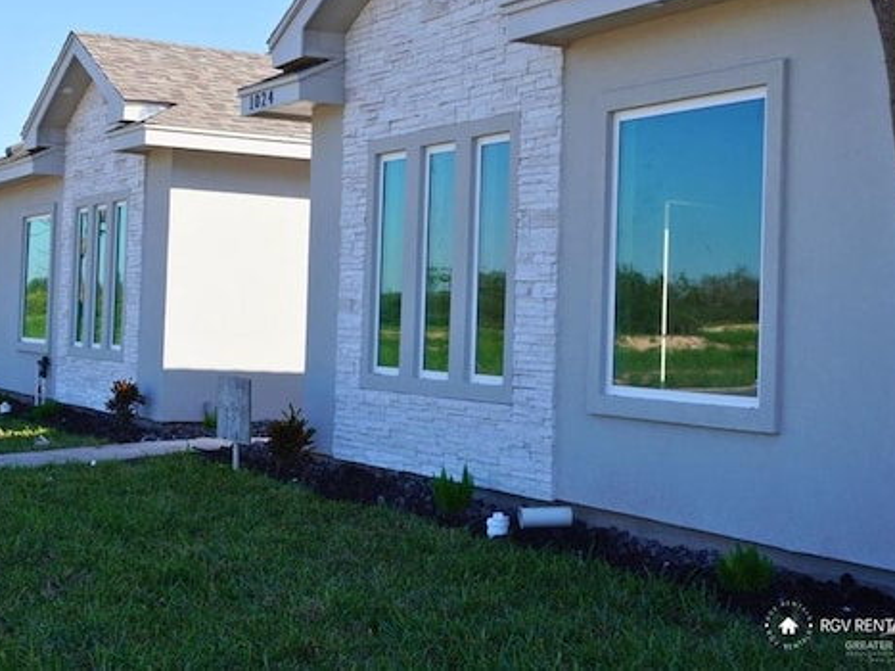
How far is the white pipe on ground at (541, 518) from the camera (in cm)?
875.8
